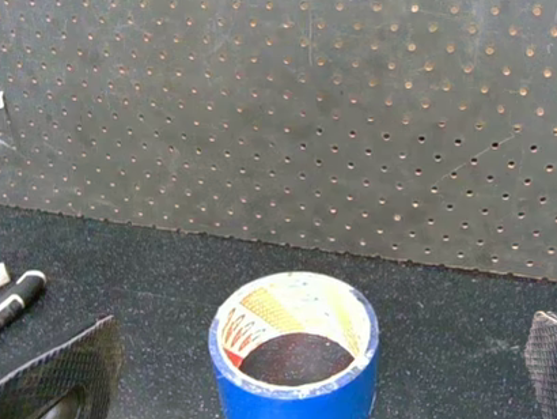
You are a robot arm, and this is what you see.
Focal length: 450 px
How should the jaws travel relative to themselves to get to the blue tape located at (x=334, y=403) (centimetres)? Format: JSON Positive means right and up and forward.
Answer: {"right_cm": 0.3, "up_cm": -11.7, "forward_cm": 6.2}
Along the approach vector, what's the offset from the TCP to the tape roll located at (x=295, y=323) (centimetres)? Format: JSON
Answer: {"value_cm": 13.9}
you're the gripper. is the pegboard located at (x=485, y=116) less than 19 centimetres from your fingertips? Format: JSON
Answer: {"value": false}
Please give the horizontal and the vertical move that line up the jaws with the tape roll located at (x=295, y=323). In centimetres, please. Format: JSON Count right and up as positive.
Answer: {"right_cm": -2.2, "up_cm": -14.4}
